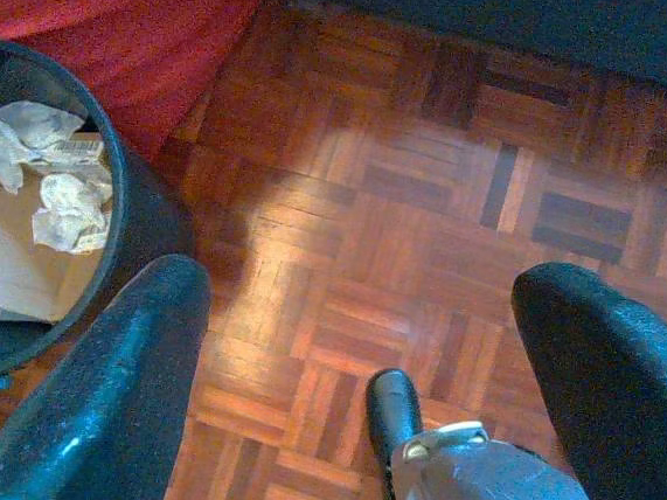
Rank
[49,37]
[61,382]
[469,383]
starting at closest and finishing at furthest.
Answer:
[61,382]
[49,37]
[469,383]

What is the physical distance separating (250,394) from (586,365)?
62.8 centimetres

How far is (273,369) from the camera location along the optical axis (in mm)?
656

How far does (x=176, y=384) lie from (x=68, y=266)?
0.526 m

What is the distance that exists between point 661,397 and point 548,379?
0.029m

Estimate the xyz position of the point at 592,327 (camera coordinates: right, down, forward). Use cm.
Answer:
(4.2, 1.3, 7.6)

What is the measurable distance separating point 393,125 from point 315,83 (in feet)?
0.428

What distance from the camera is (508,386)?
2.090 ft

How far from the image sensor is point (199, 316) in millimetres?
92

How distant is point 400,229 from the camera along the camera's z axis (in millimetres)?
671

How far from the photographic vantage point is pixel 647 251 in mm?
660

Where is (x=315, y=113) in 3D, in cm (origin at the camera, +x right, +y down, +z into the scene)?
(-2.6, -19.9, 69.8)

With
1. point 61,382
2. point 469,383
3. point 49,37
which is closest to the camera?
point 61,382

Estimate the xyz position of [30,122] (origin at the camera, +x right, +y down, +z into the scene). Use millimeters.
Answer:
(-317, -134, 493)

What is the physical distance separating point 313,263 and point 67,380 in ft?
1.999

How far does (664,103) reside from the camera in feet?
2.228

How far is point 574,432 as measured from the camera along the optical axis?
0.263 feet

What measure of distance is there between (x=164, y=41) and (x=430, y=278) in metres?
0.448

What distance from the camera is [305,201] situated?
682 mm

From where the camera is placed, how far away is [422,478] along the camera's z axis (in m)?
0.338

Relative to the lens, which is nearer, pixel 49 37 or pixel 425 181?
pixel 49 37

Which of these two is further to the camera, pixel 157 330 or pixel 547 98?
pixel 547 98

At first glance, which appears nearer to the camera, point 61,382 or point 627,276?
point 61,382
